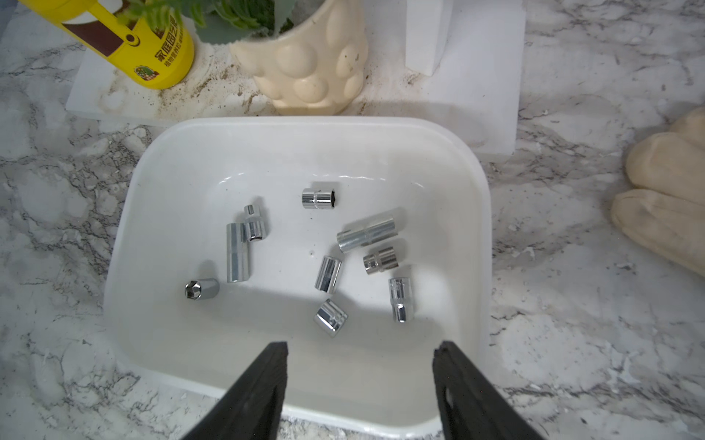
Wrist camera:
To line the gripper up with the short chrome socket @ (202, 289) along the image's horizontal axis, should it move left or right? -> left
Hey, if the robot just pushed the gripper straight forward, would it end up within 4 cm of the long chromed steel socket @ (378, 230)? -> yes
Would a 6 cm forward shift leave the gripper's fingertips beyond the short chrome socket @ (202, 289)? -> no
